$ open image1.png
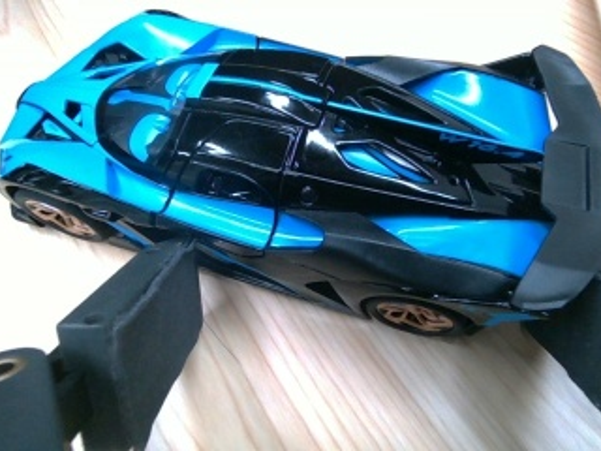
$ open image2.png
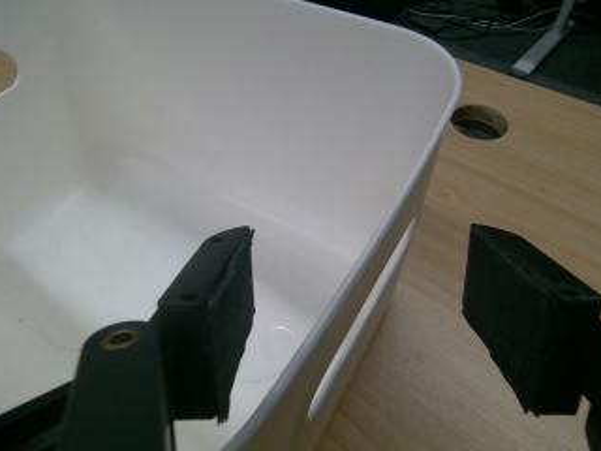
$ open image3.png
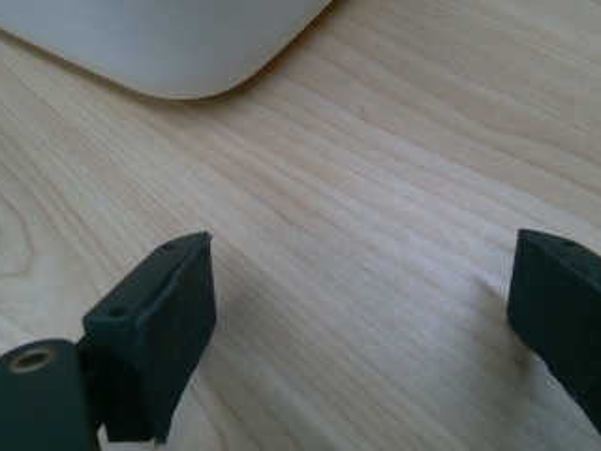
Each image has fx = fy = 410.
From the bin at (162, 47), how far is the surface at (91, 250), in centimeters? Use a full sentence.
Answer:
distance from the bin at (162, 47) to the surface at (91, 250) is roughly 6.6 centimetres
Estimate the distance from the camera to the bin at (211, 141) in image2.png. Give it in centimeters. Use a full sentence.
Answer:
The estimated depth of the bin at (211, 141) in image2.png from the camera is 28.2 centimetres.
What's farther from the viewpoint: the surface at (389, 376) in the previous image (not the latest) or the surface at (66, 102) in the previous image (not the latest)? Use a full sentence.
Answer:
In terms of distance to the camera, between the surface at (389, 376) in the previous image (not the latest) and the surface at (66, 102) in the previous image (not the latest) the larger belongs to the surface at (66, 102) in the previous image (not the latest).
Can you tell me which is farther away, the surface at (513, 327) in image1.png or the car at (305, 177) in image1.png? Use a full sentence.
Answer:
From the camera's viewpoint, the farther of the surface at (513, 327) in image1.png and the car at (305, 177) in image1.png is the surface at (513, 327) in image1.png.
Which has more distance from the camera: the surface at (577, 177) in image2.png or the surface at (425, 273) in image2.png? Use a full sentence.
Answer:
Between the surface at (425, 273) in image2.png and the surface at (577, 177) in image2.png, the object deeper in the scene is the surface at (577, 177) in image2.png.
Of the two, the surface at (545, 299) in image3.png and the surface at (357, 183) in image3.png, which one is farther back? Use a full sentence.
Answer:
Checking the surface at (545, 299) in image3.png against the surface at (357, 183) in image3.png, the farther from the camera turns out to be the surface at (357, 183) in image3.png.
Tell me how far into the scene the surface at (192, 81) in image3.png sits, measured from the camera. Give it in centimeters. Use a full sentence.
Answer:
In camera coordinates, the surface at (192, 81) in image3.png has a depth of 13.5 centimetres.
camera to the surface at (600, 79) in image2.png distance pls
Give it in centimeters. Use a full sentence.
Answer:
The surface at (600, 79) in image2.png has a depth from the camera of 144.4 centimetres.
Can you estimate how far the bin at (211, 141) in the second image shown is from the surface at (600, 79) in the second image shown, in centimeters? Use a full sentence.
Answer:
Going straight from the surface at (600, 79) in the second image shown to the bin at (211, 141) in the second image shown covers 172.6 centimetres.
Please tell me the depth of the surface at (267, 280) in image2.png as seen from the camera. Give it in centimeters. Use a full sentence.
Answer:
The photo places the surface at (267, 280) in image2.png at a depth of 26.1 centimetres.
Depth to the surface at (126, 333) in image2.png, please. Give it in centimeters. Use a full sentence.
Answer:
The surface at (126, 333) in image2.png lies at roughly 6.8 centimetres from the camera.
